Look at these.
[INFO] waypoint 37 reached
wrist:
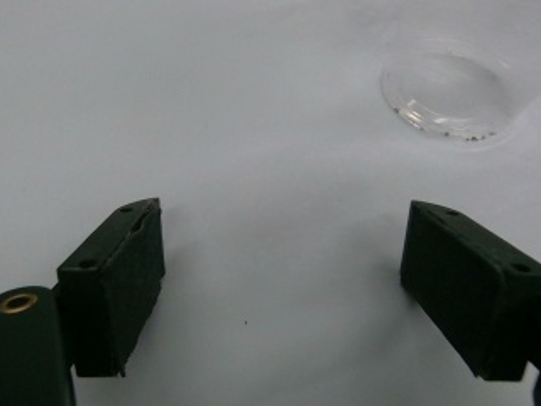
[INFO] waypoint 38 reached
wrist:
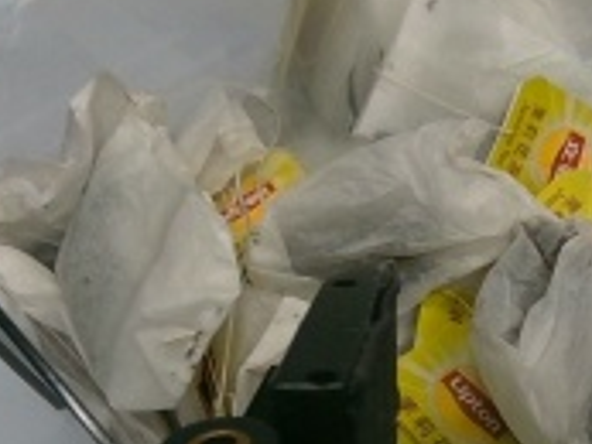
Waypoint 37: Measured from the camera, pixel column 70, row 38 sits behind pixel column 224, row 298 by 0.052 meters.
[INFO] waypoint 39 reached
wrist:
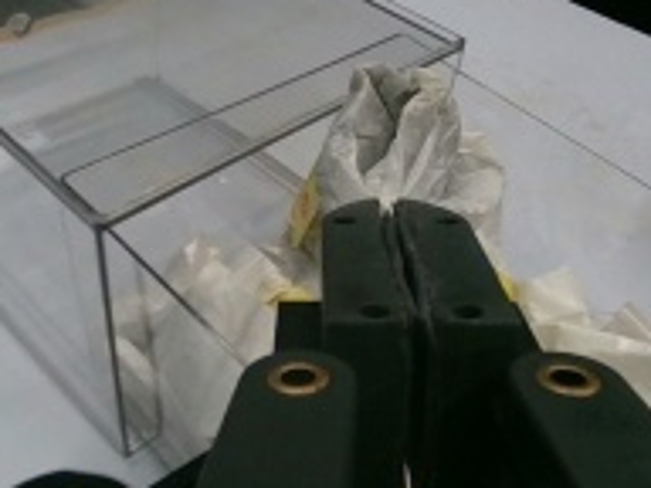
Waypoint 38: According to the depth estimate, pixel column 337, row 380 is 0.074 meters from the camera.
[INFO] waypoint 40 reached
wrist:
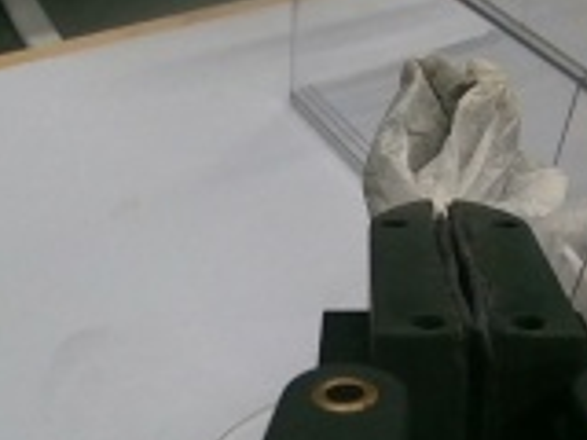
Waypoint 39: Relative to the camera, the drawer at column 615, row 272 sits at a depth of 0.259 meters.
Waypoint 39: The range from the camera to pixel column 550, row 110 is 0.450 meters.
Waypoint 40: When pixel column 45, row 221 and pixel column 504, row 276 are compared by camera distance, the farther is pixel column 45, row 221.
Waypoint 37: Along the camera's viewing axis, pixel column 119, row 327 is 0.065 meters out.
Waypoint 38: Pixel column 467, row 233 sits 0.135 meters from the camera.
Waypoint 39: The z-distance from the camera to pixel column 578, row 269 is 0.268 meters.
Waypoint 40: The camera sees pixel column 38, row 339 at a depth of 0.288 meters.
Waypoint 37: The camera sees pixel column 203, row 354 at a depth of 0.094 meters.
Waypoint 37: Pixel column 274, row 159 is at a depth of 0.126 meters.
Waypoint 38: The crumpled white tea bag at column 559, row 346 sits 0.106 meters from the camera.
